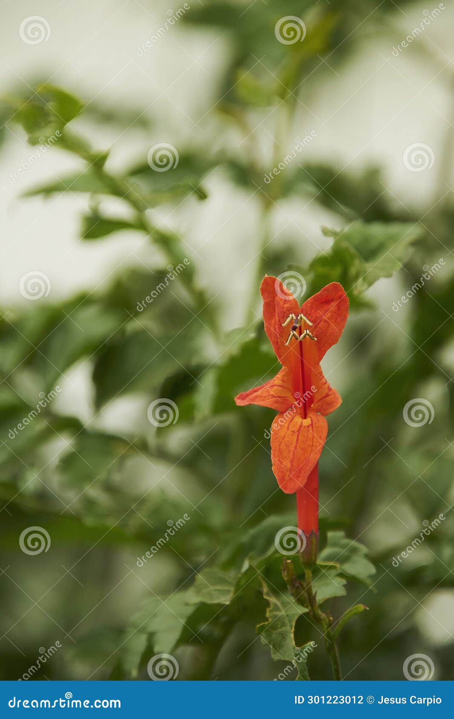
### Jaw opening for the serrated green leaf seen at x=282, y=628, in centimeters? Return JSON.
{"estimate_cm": 1.0}

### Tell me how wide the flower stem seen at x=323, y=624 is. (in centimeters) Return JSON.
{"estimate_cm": 0.2}

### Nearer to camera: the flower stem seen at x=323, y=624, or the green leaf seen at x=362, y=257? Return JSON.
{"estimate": "flower stem"}

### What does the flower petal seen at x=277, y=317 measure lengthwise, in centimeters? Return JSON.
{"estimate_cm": 1.7}

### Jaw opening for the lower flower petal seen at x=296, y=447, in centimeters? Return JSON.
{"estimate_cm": 0.9}

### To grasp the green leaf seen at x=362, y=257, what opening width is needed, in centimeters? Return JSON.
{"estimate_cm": 1.6}

